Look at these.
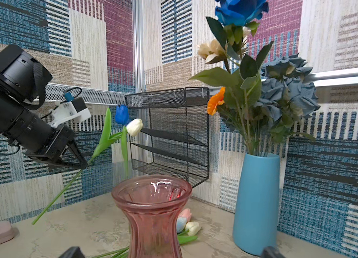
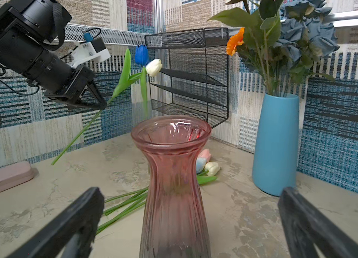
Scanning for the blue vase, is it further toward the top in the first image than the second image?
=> no
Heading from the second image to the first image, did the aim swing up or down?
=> up
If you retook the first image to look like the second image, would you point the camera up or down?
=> down
